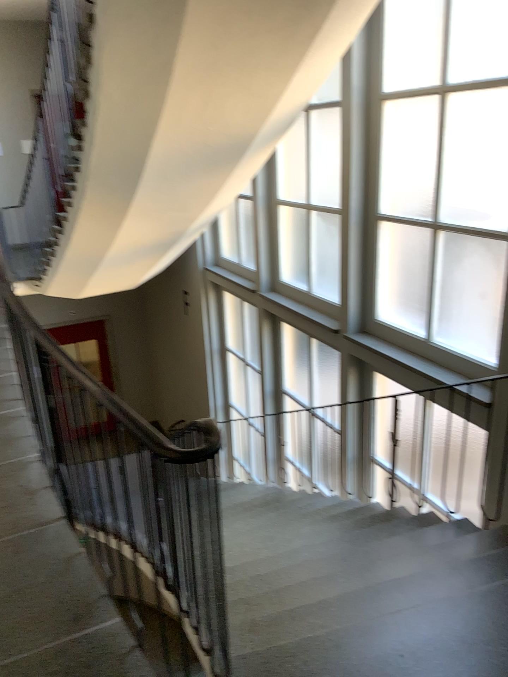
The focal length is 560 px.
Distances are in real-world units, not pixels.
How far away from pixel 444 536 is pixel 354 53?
10.7 feet

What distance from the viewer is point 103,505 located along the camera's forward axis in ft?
7.36

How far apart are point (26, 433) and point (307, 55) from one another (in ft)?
9.13

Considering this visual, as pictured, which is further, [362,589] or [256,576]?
[256,576]

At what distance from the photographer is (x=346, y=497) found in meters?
4.70

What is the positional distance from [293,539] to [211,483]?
224cm

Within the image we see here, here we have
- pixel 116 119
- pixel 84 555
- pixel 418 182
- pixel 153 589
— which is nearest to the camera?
pixel 153 589

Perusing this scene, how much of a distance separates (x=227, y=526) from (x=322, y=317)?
1906 mm

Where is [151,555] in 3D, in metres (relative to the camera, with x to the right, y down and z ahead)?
(-0.36, 0.80, 2.01)

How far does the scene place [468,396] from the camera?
3598 mm

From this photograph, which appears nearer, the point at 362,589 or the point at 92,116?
the point at 362,589

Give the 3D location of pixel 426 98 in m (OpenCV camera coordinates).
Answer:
(1.14, -1.54, 3.73)

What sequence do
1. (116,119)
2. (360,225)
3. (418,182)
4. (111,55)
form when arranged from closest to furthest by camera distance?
1. (111,55)
2. (116,119)
3. (418,182)
4. (360,225)

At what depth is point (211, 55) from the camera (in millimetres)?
3135

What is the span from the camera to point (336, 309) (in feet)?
15.6

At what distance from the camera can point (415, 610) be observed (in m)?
2.02

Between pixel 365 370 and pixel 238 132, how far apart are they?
2.20 meters

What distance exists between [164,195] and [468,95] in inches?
98.9

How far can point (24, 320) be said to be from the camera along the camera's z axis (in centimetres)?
296

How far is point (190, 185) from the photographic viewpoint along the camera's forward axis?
15.4 feet

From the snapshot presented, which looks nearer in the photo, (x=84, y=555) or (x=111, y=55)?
(x=84, y=555)

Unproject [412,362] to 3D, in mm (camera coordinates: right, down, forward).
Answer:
(1160, 227, 4094)

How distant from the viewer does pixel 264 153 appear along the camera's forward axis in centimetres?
454
